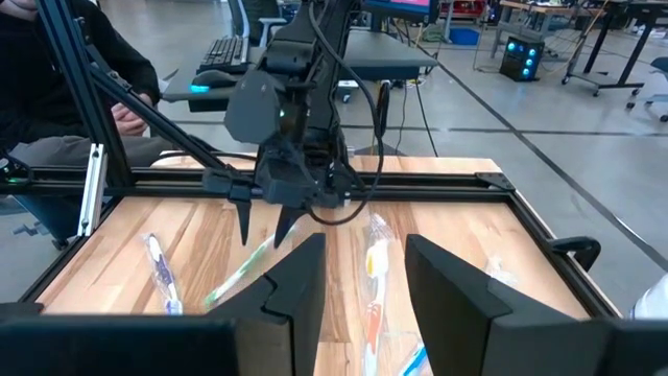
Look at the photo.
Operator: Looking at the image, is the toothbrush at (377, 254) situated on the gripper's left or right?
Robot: right
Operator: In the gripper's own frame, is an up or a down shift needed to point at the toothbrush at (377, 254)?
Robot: down
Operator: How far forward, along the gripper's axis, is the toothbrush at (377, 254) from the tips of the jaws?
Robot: roughly 36.3 cm
